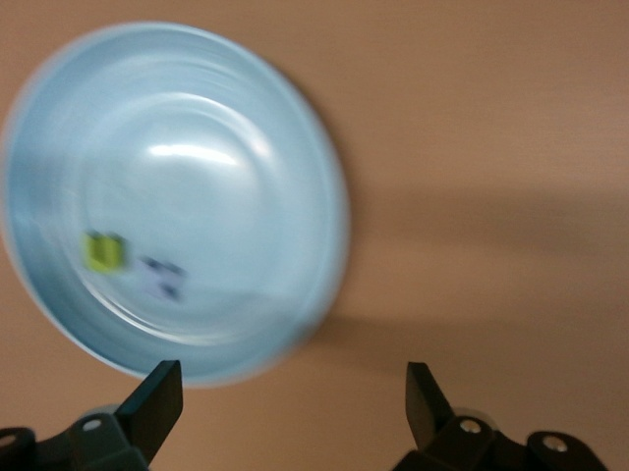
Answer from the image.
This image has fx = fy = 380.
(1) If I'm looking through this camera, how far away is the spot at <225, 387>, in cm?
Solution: 25.2 centimetres
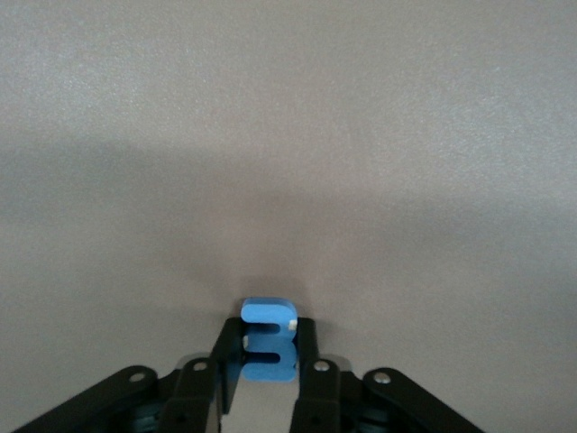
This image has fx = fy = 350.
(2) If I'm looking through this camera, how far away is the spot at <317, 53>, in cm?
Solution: 13.5 centimetres
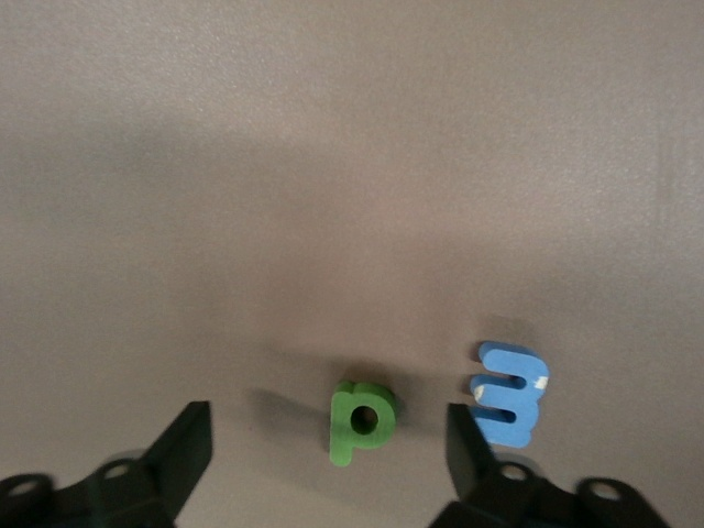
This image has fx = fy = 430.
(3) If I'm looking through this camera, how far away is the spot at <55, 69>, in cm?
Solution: 14.7 centimetres
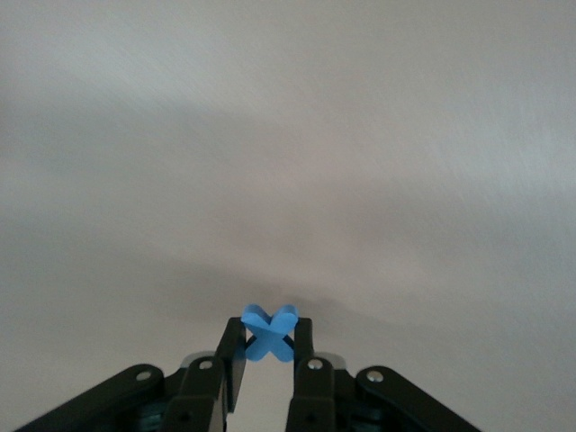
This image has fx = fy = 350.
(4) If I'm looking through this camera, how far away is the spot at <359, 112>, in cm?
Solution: 15.9 centimetres
